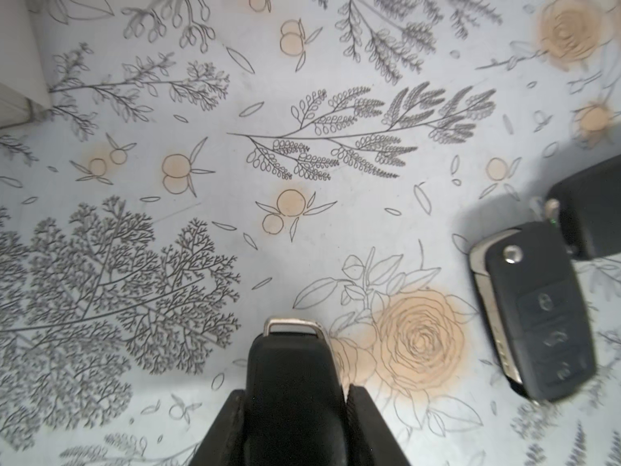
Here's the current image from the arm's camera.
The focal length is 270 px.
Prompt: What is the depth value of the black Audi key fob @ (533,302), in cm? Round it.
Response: 10 centimetres.

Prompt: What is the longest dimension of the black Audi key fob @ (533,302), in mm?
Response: 64 millimetres.

